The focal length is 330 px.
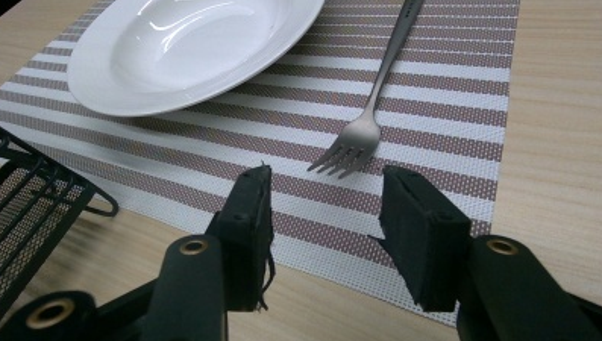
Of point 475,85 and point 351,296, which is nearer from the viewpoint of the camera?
point 351,296

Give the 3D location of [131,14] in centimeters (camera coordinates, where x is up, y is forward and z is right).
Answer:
(14.0, 29.0, -15.2)

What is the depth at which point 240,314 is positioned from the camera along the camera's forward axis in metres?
0.152

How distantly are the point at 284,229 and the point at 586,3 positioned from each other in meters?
0.236

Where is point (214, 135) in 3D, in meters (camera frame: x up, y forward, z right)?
(0.023, 0.221, -0.058)

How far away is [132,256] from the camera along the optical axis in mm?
183

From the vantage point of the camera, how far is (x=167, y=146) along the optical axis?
0.742ft

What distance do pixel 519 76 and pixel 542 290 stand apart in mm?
175

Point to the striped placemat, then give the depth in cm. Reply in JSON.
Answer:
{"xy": [432, 102], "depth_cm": 19.3}

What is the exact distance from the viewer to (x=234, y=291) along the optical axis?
76mm

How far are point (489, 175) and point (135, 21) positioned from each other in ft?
0.990

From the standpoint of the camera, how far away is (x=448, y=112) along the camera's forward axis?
0.613ft

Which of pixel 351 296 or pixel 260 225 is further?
pixel 351 296

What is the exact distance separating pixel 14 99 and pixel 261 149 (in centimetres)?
28.2

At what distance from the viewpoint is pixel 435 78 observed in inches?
8.01

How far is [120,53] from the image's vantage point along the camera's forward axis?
0.269 metres

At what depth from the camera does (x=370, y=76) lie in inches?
8.55

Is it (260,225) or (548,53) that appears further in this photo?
(548,53)

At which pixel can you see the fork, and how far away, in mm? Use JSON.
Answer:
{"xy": [370, 108], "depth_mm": 197}
